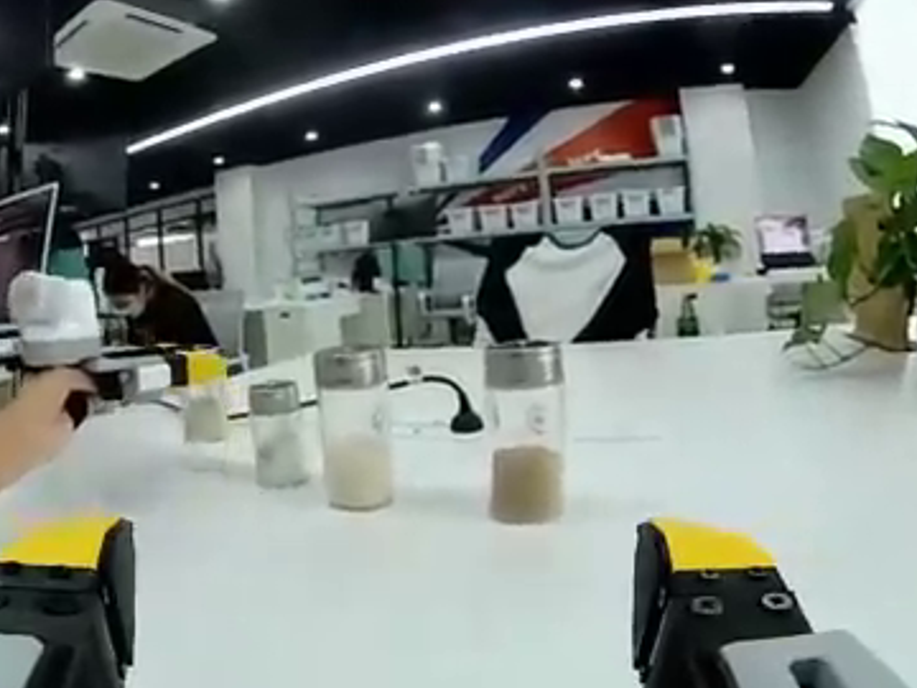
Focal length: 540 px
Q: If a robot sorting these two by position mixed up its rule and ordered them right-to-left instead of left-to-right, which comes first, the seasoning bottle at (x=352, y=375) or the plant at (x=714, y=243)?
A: the plant
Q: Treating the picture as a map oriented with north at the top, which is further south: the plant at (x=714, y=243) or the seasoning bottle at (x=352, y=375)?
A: the seasoning bottle
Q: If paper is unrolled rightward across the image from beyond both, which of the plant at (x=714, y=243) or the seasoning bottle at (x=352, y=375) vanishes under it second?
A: the plant
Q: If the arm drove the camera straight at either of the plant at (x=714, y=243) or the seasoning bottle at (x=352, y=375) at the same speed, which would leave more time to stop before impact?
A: the plant
